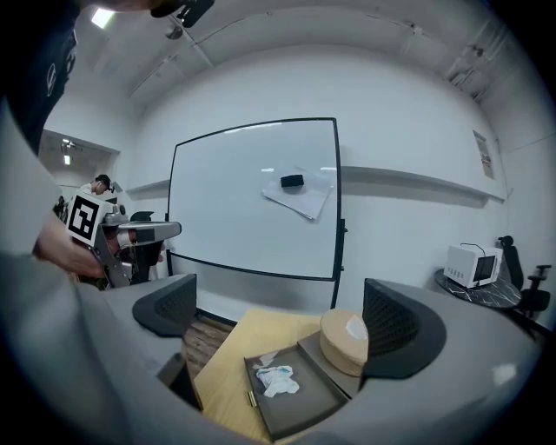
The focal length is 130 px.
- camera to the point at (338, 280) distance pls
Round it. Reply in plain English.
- 63 cm or so.
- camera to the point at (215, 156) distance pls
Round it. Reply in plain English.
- 77 cm or so.
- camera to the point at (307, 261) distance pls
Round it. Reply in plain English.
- 66 cm or so.
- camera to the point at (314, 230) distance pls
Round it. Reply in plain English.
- 65 cm or so.
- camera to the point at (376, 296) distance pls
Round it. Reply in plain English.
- 7 cm or so.
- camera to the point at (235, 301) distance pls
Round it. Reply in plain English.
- 109 cm or so.
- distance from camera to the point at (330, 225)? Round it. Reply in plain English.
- Maybe 63 cm.
